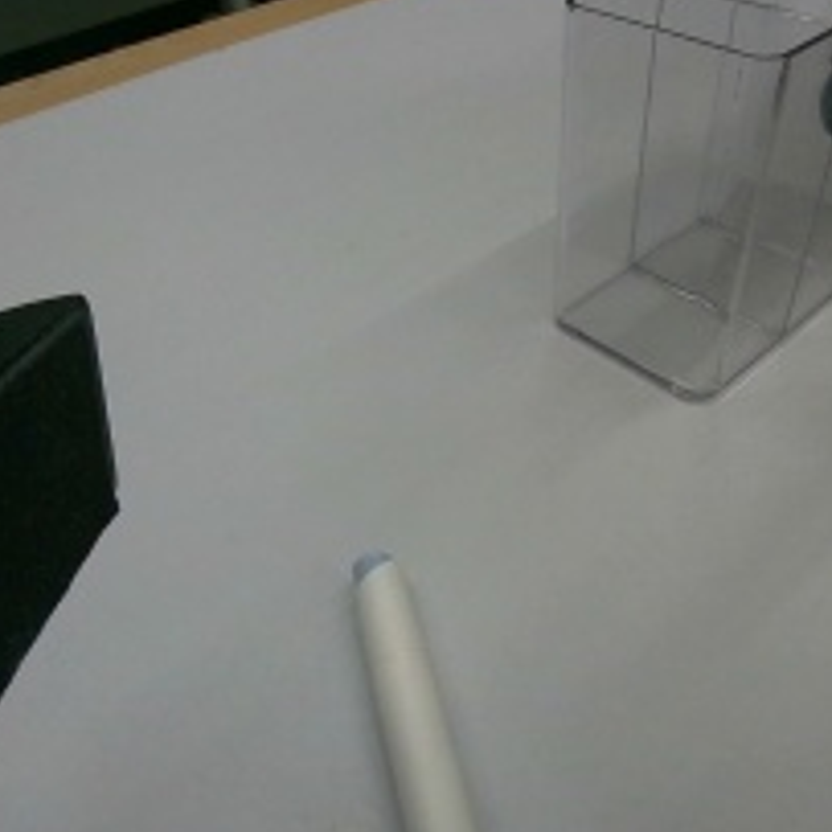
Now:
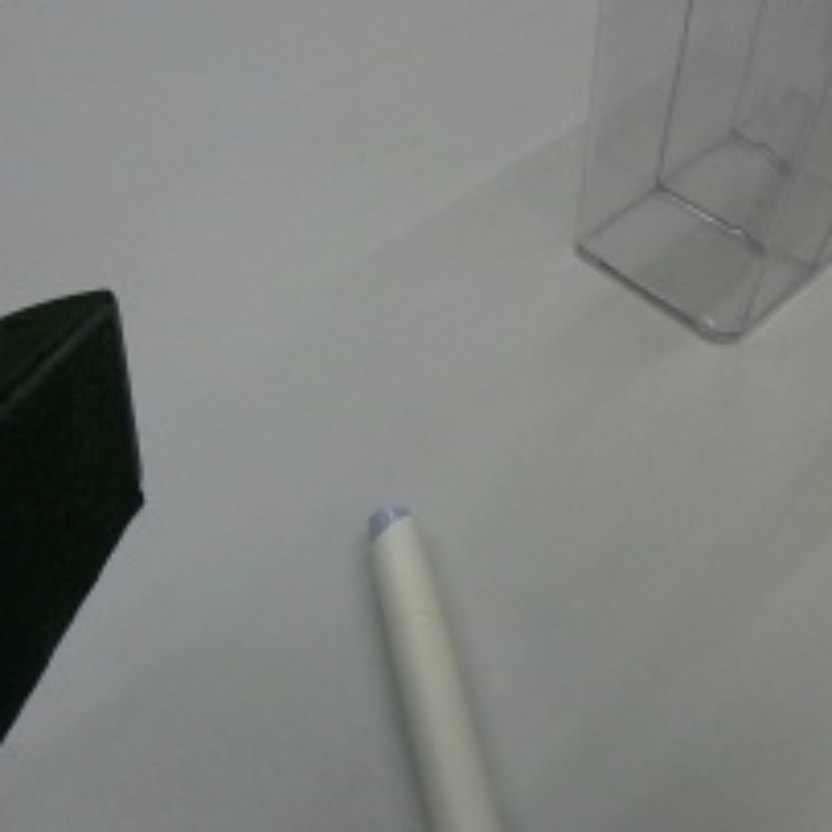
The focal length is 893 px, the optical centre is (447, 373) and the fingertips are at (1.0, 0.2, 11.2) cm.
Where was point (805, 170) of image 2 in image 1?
[759, 240]
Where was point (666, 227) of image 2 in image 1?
[640, 301]
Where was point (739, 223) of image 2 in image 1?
[710, 296]
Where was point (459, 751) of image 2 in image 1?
[441, 787]
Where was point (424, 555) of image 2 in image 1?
[407, 597]
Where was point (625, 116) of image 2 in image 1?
[594, 201]
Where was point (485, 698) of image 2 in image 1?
[469, 740]
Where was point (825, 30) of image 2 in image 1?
[764, 97]
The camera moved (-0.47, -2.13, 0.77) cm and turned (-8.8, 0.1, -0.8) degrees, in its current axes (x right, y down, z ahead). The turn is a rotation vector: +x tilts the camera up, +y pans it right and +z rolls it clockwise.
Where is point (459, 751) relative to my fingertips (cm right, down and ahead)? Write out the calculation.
Match in image 1: (441, 787)
Lens distortion: small
Without the rotation = (441, 787) rotated by (8.8, -0.1, 0.8) degrees = (435, 630)
Disparity in y = 630 - 751 = -121 px
Pixels from centre = 630 - 373 = 257 px
Depth = (focal length · move down - pixels from centre · move ahead) / disparity = (893 · (-2.13) - 257 · 0.77) / (-121) = (-1902.09 - 197.89) / (-121) = -2099.98 / (-121) = 17.4 cm
Right of the camera = (x - centre x) · depth / focal length = (459 - 447) · 17.4 / 893 = 0.2 cm
Down from the camera = (y - centre y) · depth / focal length = (751 - 373) · 17.4 / 893 = 7.4 cm
Offset = (right, down, depth) - fingertips = (0.2, 7.4, 17.4) - (1.0, 0.2, 11.2) = (-0.8, 7.2, 6.2) cm
Between the fingers? no
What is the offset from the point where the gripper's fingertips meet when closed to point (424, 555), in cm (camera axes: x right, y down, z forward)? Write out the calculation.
Match in image 1: (407, 597)
Lens distortion: small
Without the rotation = (407, 597) rotated by (8.8, -0.1, 0.8) degrees = (404, 455)
Disparity in y = 455 - 555 = -100 px
Pixels from centre = 455 - 373 = 82 px
Depth = (focal length · move down - pixels from centre · move ahead) / disparity = (893 · (-2.13) - 82 · 0.77) / (-100) = (-1902.09 - 63.14) / (-100) = -1965.23 / (-100) = 19.7 cm
Right of the camera = (x - centre x) · depth / focal length = (424 - 447) · 19.7 / 893 = -0.5 cm
Down from the camera = (y - centre y) · depth / focal length = (555 - 373) · 19.7 / 893 = 4.0 cm
Offset = (right, down, depth) - fingertips = (-0.5, 4.0, 19.7) - (1.0, 0.2, 11.2) = (-1.5, 3.8, 8.5) cm
Between the fingers? no
